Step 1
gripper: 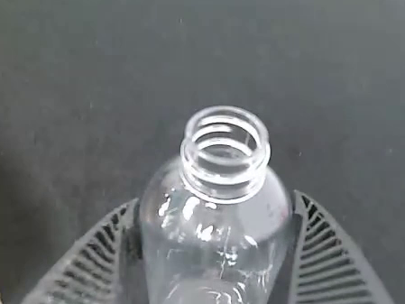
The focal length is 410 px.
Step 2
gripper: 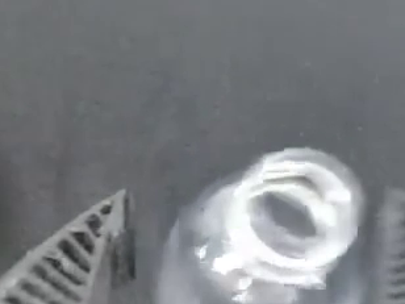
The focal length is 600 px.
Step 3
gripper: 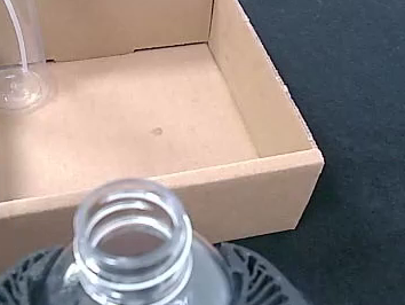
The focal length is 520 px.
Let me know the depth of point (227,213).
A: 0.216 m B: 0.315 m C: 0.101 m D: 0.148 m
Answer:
A
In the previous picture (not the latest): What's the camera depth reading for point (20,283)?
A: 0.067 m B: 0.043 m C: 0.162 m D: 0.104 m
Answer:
D
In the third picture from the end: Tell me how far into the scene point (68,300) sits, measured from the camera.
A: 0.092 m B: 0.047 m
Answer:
A
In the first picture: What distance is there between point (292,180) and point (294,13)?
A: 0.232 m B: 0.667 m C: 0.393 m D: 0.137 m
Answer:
D
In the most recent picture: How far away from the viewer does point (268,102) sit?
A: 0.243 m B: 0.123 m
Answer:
A
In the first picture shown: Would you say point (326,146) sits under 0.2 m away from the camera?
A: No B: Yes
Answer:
A
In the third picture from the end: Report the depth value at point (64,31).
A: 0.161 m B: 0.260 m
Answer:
B
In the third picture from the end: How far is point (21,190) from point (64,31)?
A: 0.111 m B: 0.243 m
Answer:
A
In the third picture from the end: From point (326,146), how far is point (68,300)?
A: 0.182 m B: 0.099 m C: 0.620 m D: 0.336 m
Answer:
A
